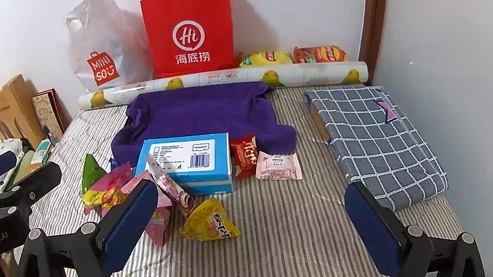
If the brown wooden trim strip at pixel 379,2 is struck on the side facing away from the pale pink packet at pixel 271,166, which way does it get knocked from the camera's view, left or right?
Left.
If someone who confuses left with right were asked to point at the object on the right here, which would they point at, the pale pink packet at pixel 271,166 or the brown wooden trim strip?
The pale pink packet.
